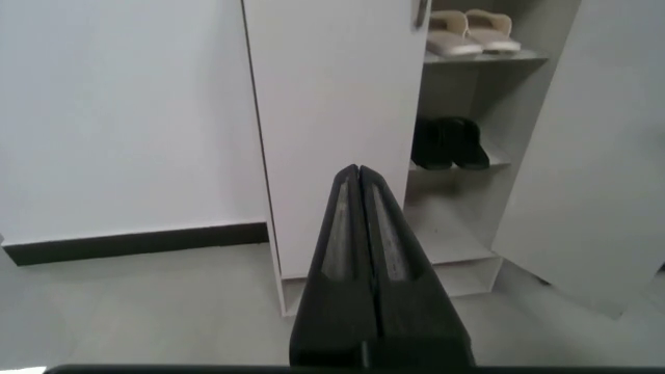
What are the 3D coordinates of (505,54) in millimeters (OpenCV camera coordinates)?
(257, -203, 498)

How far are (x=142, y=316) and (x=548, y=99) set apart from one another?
860mm

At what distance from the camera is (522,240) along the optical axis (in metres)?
0.628

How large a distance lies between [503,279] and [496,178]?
280 mm

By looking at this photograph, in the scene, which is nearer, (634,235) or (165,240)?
(634,235)

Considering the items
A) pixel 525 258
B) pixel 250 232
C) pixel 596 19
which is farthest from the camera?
pixel 250 232

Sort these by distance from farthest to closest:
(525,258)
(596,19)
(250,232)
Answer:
(250,232)
(525,258)
(596,19)

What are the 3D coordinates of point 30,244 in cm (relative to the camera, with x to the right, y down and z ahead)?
(-71.4, 12.5, 79.6)

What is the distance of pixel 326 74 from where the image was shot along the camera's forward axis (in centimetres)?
44.3

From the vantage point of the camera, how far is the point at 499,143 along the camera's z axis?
65.2 centimetres

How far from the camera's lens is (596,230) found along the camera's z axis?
0.524m

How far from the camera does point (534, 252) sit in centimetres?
61.7

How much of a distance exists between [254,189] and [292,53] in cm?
44.2

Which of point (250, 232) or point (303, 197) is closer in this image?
point (303, 197)

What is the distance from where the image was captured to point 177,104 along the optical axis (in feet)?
2.192

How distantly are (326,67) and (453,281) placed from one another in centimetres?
56.1

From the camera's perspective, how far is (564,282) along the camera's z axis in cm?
59.4

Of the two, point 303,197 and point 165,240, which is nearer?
point 303,197

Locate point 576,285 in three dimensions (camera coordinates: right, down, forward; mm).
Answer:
(422, 162, 581)

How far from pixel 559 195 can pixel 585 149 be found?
86 mm

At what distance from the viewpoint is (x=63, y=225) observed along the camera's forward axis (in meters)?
0.791

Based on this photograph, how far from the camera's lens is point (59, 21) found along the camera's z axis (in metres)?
0.564

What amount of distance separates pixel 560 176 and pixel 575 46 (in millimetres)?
193
